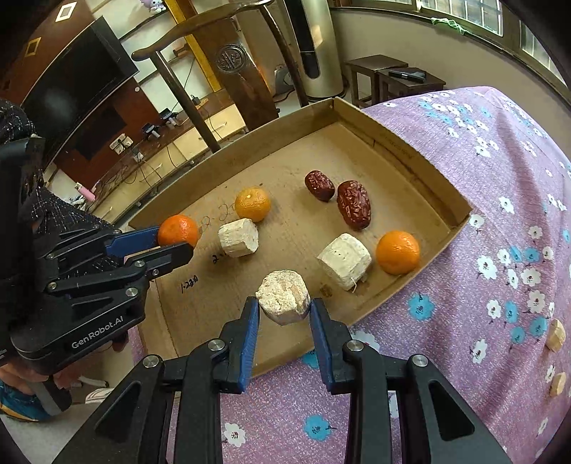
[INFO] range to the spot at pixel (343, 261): 14.9 centimetres.
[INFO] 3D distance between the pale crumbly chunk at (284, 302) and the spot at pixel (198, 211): 17.5 centimetres.
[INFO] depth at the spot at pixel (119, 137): 133.0 centimetres.
